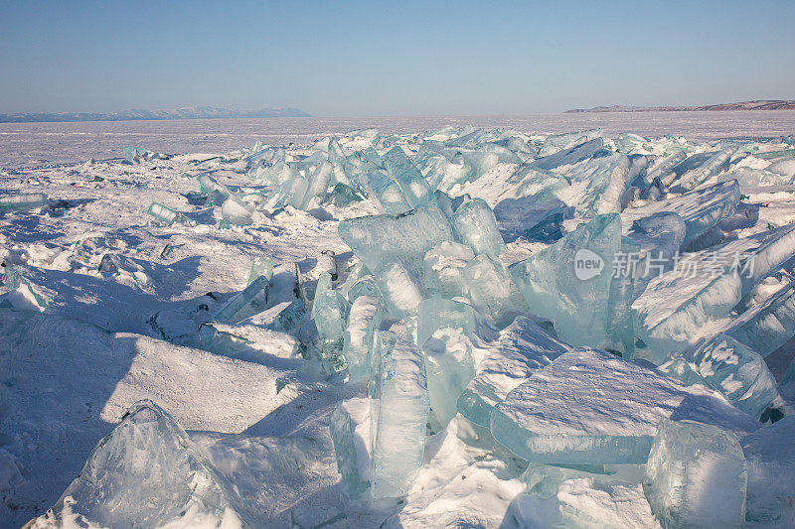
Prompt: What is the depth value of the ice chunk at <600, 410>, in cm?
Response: 220.6

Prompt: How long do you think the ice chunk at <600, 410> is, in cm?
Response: 110.0

